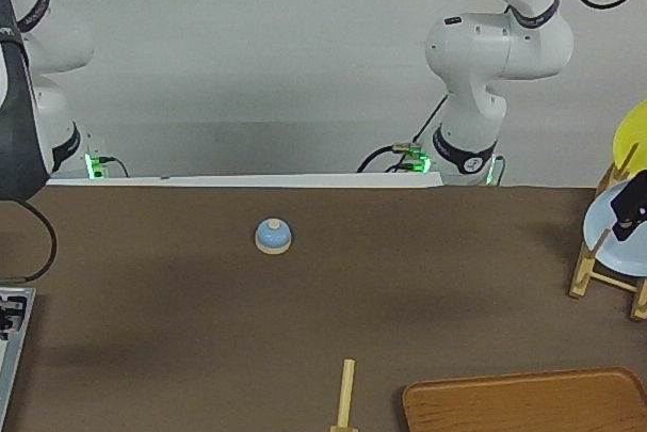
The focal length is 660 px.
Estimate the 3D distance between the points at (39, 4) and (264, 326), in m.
0.62
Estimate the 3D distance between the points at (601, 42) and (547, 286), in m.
1.00
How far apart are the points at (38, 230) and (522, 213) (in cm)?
88.2
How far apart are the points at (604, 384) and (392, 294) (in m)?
0.35
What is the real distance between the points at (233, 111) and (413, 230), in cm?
86.4
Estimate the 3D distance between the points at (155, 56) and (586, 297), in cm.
119.8
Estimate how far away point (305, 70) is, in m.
1.76
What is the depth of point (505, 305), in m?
1.09
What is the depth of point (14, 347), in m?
0.99
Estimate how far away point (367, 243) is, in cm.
116.8
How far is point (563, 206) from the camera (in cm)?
122.5
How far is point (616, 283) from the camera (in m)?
1.11
